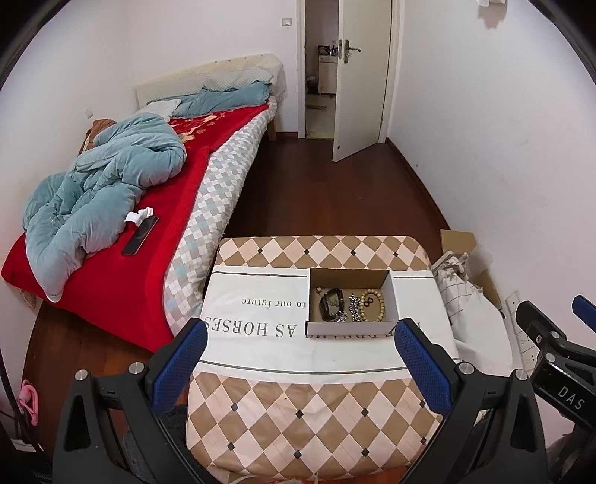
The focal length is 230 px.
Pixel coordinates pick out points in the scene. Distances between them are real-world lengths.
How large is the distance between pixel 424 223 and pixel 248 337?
1370 millimetres

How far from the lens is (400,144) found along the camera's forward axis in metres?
1.86

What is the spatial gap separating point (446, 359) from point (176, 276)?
57.6cm

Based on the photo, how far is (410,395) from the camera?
0.35m

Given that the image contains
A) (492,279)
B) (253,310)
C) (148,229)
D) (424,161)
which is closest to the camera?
(253,310)

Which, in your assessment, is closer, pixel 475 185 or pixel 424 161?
pixel 475 185

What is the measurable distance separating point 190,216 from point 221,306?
0.33 meters

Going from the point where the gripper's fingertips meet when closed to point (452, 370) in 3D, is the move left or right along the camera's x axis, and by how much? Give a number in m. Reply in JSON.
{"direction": "right", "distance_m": 0.059}

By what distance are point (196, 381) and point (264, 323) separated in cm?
19.3

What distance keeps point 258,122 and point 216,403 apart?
4.855 ft

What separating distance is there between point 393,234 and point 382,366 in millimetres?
1029

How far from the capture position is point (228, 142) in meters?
1.03

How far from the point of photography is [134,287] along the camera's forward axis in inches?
18.22

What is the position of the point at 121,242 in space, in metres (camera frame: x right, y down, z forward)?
(-0.544, -0.031, 0.546)

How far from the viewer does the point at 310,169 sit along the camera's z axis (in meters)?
1.76

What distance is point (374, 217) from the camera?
54.28 inches

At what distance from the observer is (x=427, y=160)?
4.633 feet

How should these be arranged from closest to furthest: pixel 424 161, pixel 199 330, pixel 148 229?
pixel 199 330, pixel 148 229, pixel 424 161

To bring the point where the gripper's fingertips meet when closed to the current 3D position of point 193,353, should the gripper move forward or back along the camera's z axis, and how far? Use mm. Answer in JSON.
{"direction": "back", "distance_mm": 38}

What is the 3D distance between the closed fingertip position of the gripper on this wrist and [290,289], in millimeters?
394

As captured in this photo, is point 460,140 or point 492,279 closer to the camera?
point 492,279

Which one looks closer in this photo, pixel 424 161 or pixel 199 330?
pixel 199 330

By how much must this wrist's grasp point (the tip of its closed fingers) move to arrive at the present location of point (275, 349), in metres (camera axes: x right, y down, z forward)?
(-0.048, 0.159, 0.297)

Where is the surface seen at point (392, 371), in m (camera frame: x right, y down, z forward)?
(0.187, 0.238, 0.386)

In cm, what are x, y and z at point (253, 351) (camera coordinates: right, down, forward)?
(-9.1, 19.9, 42.3)

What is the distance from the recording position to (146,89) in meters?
1.53

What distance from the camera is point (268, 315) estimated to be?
18.81 inches
